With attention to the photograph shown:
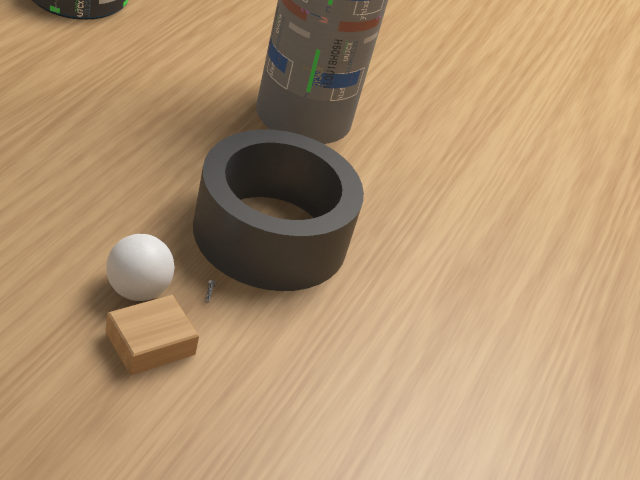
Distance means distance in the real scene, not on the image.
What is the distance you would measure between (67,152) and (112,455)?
0.249 meters

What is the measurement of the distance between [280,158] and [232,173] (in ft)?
0.117

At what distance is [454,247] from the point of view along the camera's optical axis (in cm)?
70.6

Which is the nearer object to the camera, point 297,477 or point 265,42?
point 297,477

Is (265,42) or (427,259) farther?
(265,42)

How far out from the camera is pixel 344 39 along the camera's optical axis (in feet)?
2.293

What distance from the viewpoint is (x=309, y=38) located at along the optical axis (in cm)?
70.0

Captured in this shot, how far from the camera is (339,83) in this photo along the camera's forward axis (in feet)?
2.379

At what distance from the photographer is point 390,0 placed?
951 millimetres

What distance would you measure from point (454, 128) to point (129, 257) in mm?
336

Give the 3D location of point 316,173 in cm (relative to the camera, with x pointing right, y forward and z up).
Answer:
(-0.2, 67.7, 4.5)

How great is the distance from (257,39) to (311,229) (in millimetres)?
291

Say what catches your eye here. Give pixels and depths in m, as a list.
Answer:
- block (151, 334): 0.565 m
- ball (140, 267): 0.579 m

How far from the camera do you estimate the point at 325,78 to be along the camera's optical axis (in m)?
0.719

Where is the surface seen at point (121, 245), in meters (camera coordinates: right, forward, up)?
(-0.115, 0.587, -0.003)

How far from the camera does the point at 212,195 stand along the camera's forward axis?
0.617 meters

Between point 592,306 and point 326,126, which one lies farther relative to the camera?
point 326,126

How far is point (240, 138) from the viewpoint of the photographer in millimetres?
665
